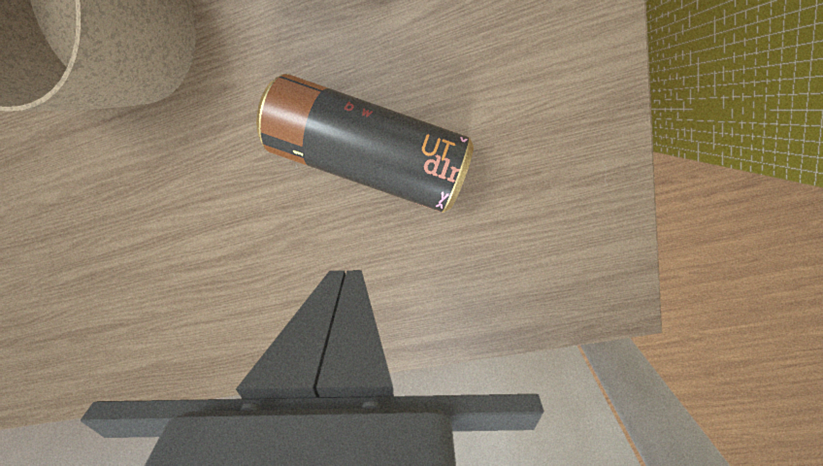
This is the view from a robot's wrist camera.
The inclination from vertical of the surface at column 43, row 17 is 90°.
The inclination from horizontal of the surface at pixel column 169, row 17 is 86°.
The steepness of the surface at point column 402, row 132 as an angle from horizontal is 42°.
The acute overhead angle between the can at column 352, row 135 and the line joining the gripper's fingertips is 18°.
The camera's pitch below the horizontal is 68°.
